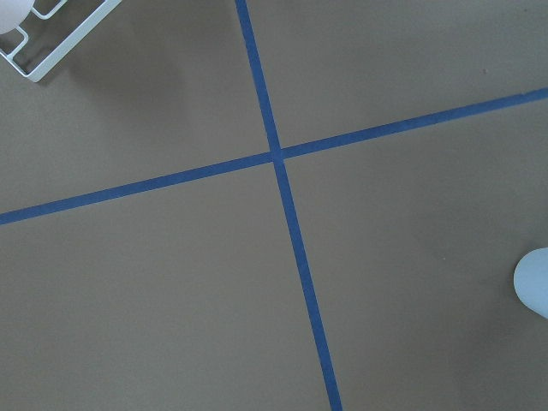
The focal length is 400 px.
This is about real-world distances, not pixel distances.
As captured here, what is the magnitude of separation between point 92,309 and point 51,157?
5.69 inches

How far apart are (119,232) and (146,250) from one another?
0.099 ft

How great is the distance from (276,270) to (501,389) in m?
0.225

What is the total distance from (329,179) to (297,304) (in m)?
0.117

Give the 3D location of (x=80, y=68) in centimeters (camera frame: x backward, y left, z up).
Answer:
(-37.2, 18.1, 13.1)

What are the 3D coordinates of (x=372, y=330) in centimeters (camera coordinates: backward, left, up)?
(-35.6, -8.7, -10.9)

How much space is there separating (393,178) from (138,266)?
245mm

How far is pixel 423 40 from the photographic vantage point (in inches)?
14.54

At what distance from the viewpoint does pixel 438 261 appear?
35.8cm

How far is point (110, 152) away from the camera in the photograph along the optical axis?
14.47 inches

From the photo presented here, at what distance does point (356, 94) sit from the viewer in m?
0.368

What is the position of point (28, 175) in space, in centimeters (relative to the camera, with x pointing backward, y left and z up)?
(-36.7, 22.7, 3.0)

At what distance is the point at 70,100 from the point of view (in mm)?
371

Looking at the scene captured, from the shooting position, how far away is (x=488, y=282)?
0.357 m

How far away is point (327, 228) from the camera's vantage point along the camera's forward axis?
1.186 feet

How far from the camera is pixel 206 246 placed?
36.2 centimetres

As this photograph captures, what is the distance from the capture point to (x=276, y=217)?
362mm
